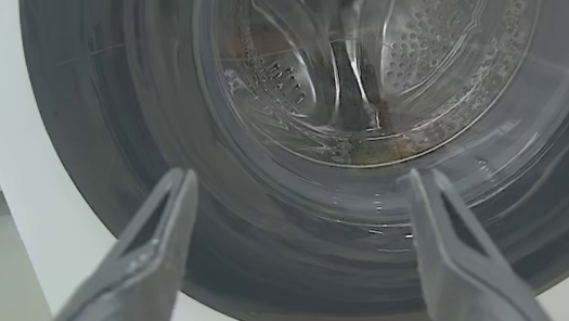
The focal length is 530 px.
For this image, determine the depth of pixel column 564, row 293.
Around 470 mm.

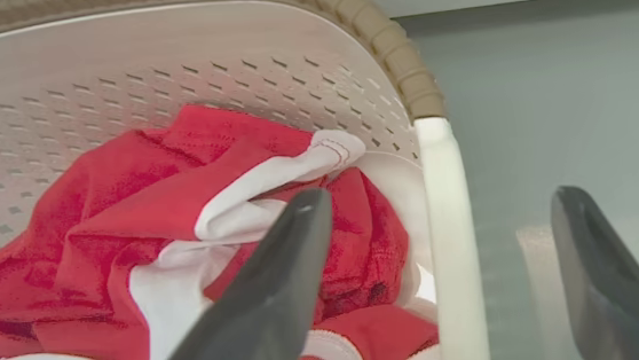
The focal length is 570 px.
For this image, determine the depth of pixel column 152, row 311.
Around 210 mm.

